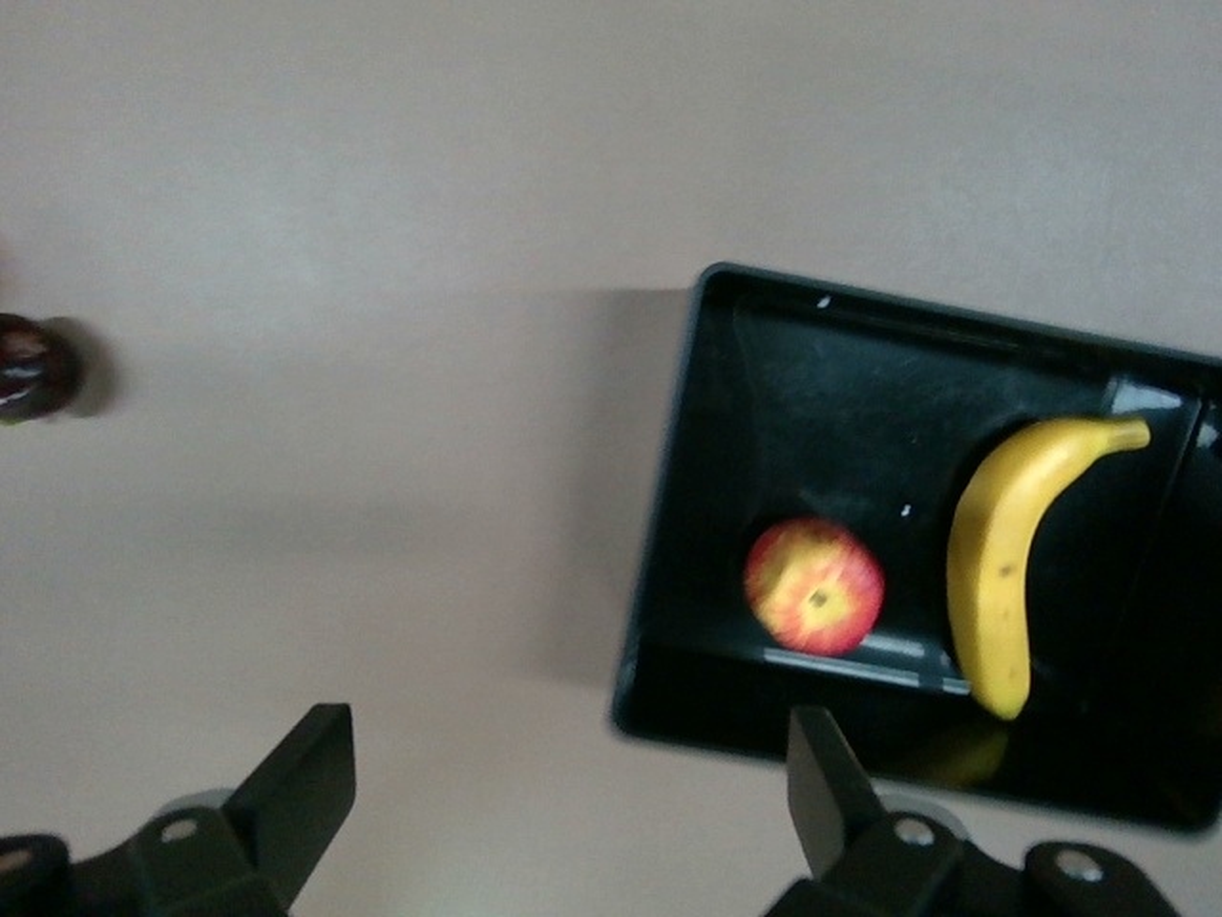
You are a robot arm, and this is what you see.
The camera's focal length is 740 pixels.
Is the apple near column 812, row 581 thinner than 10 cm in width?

Yes

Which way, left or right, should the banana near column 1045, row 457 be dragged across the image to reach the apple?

Left

